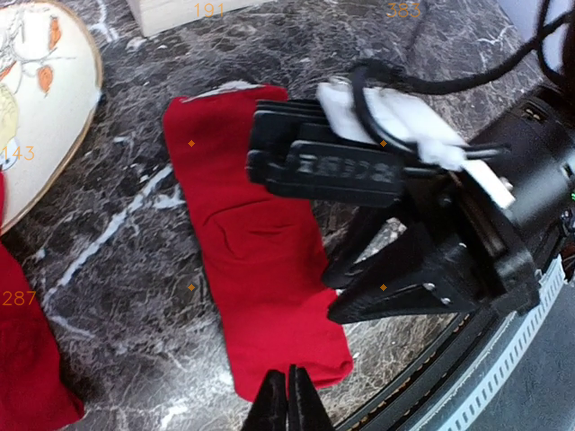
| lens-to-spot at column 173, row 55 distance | 20.2 cm. |
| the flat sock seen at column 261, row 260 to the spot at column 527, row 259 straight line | 14.9 cm. |
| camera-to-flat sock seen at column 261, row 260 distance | 19.4 cm. |
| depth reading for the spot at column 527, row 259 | 7.8 cm. |
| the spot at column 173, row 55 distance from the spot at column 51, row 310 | 20.0 cm. |
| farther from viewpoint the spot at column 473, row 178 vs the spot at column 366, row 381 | The spot at column 366, row 381. |
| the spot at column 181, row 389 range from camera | 17.2 cm. |
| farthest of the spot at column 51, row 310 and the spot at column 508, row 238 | The spot at column 51, row 310. |
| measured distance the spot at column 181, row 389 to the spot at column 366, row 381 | 13.5 cm. |
